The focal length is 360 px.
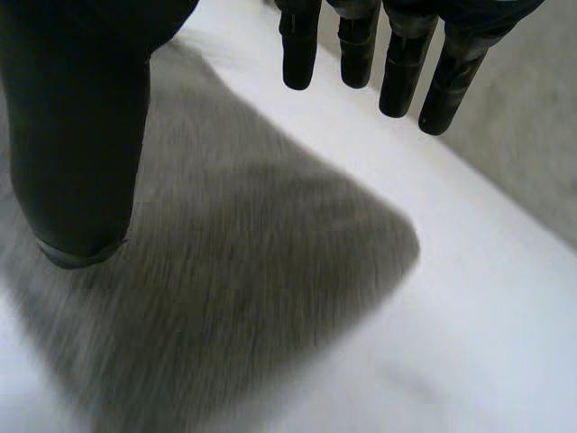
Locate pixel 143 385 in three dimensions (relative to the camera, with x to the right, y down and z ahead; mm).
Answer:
(-54, 66, 135)

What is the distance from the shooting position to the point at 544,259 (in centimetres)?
43.6

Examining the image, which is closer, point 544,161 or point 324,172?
point 324,172

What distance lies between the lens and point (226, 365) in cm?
15.3

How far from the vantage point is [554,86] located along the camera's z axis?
0.527 meters

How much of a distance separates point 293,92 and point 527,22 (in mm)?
398

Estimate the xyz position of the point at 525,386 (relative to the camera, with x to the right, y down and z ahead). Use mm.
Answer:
(157, 113, 230)

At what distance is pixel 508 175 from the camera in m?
0.584

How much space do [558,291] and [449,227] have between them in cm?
14.3

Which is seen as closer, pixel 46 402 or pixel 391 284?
pixel 46 402

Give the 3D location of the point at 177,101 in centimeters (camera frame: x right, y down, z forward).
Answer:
(-8.8, -9.2, 29.0)

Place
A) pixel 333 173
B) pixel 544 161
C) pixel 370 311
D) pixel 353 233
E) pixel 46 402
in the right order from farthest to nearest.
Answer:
1. pixel 544 161
2. pixel 333 173
3. pixel 353 233
4. pixel 370 311
5. pixel 46 402

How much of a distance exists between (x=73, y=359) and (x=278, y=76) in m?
0.415

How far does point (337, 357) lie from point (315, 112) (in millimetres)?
317

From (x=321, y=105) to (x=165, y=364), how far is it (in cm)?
38.9

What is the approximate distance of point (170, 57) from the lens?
1.138 ft

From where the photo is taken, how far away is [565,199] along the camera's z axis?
0.536m

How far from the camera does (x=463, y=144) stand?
2.052 ft

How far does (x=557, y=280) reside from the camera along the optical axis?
1.323 feet

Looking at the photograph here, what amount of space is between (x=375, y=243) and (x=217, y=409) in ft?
0.564

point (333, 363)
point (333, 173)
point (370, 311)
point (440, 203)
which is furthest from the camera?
point (440, 203)

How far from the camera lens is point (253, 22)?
0.637 m

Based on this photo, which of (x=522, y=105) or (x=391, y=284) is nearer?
(x=391, y=284)
